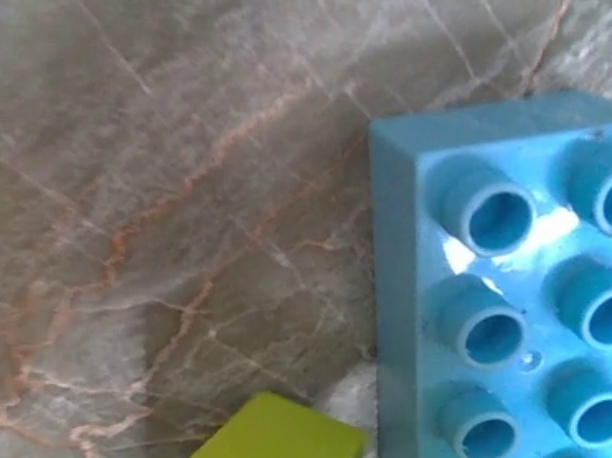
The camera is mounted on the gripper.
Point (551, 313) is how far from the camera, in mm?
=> 91mm
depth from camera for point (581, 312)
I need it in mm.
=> 87mm
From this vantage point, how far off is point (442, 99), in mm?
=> 97mm
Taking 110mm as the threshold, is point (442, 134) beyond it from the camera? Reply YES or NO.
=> NO
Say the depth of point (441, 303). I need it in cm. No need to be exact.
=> 9cm
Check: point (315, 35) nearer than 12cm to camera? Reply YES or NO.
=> YES
